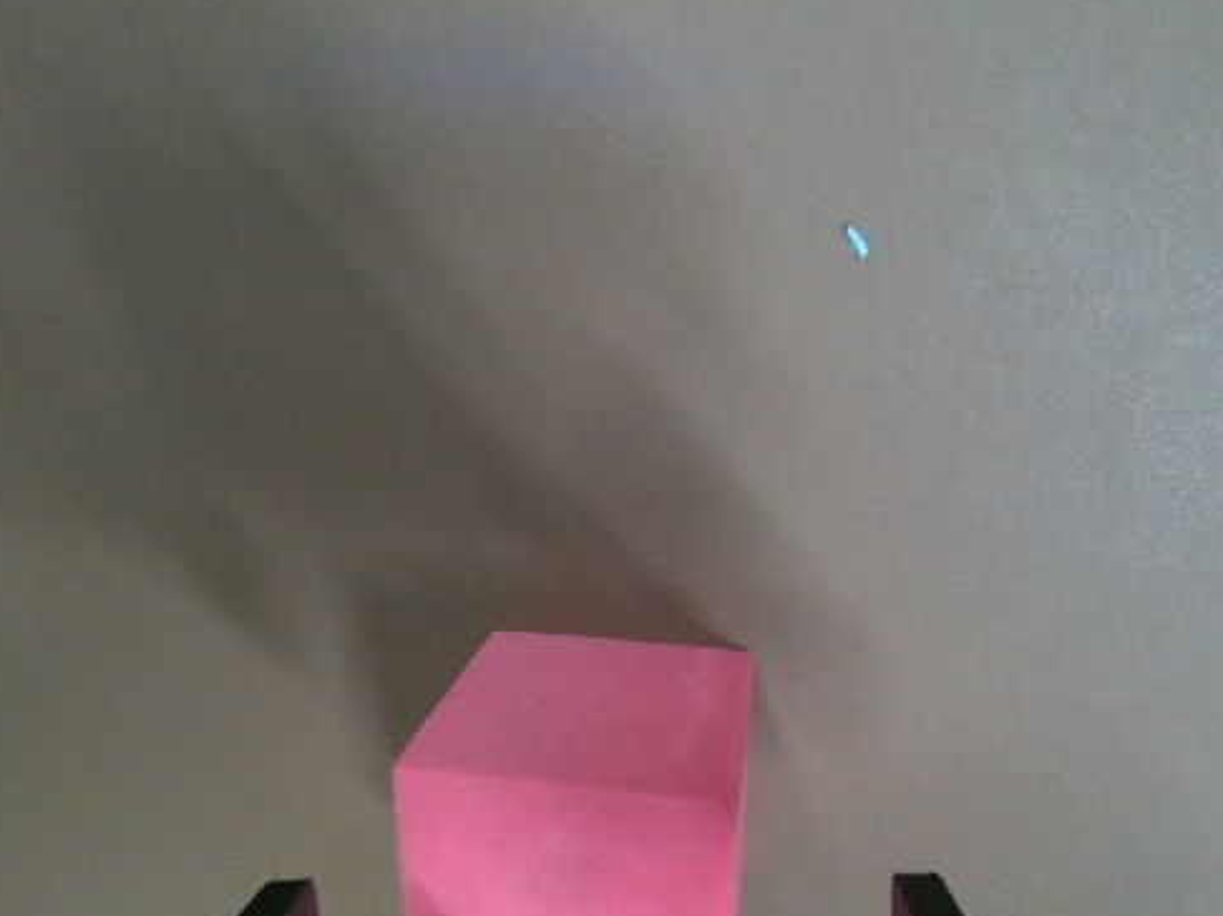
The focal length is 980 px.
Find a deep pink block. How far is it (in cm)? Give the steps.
Position in the image: (569, 788)
Endpoints: (398, 839), (737, 863)
Apparent size = √((737 - 398)² + (863 - 839)²) = 340 px
Physical size ≈ 5.6 cm
Depth = focal length × physical size / apparent size = 980 × 5.6 / 340 = 16.1 cm
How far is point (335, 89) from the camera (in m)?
0.186
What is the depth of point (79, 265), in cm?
20.3
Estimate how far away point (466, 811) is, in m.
0.157
